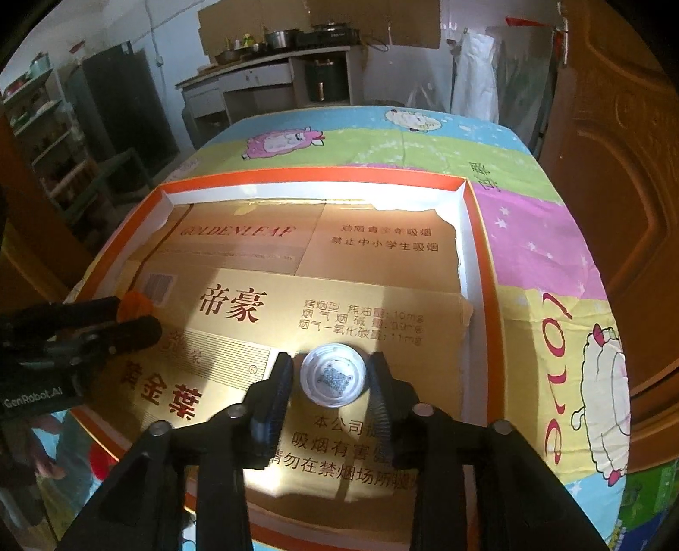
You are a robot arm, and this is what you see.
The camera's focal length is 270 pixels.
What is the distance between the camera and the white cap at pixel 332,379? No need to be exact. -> 114 mm
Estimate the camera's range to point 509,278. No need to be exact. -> 156 mm
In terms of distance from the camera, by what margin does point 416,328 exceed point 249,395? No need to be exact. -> 51 mm
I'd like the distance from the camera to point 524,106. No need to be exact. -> 846 mm
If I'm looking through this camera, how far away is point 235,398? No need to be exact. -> 120 mm
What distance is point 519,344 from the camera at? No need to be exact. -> 126 mm
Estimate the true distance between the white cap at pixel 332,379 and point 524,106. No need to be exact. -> 1443 mm
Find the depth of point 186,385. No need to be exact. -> 126 mm
